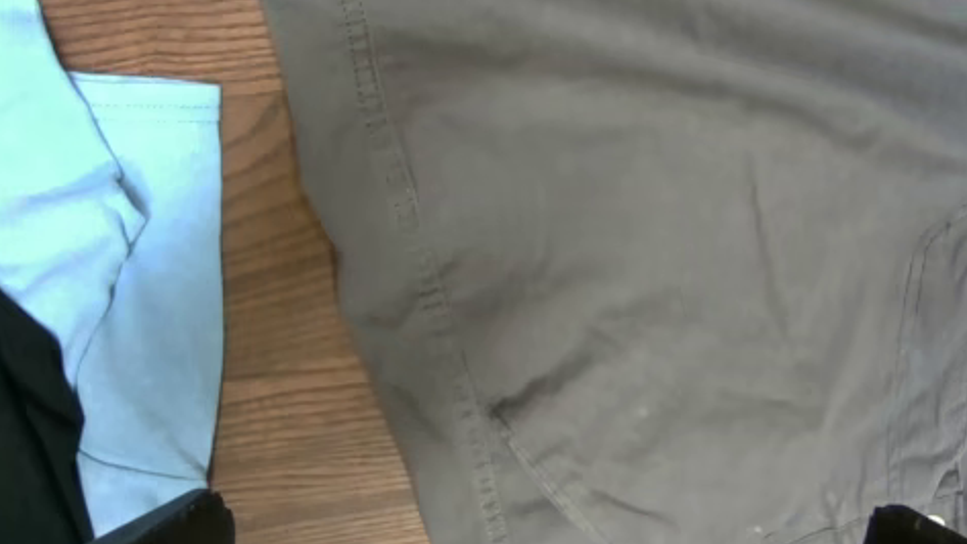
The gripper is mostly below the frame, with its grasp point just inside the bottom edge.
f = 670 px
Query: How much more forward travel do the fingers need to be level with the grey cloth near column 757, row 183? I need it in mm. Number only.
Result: 242
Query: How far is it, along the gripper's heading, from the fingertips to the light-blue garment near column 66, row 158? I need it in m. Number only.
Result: 0.196
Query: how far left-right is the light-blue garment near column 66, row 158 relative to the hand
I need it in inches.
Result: left 7.9
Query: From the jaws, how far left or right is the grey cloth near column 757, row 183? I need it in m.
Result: right 0.099
